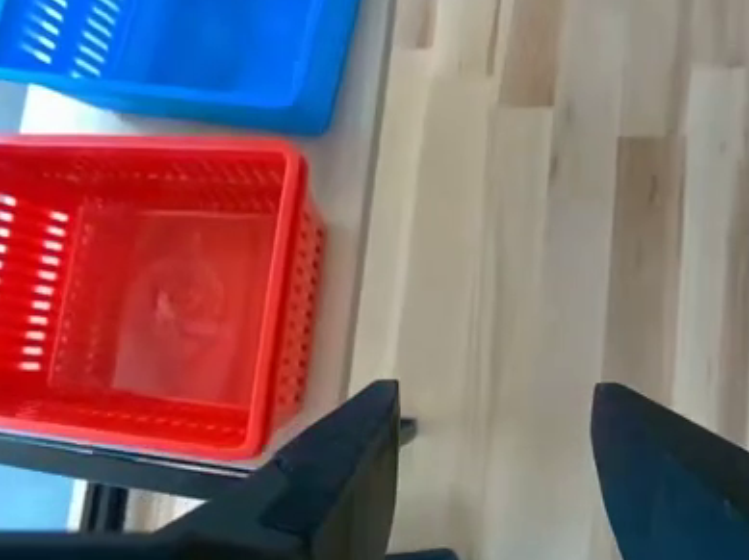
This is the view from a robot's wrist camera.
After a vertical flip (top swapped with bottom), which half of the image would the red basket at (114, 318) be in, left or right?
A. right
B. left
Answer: B.
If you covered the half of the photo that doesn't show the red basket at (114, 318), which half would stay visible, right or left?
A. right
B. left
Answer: B.
